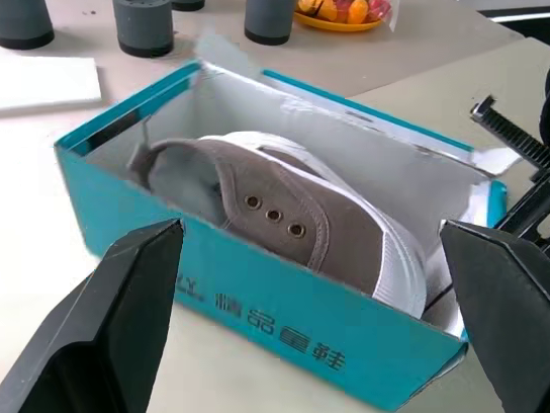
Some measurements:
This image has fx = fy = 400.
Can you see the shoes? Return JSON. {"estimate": true}
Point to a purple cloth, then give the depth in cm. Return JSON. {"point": null, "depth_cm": null}
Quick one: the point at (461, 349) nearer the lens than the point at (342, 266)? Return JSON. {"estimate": true}
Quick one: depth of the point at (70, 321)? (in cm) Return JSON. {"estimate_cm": 6.2}
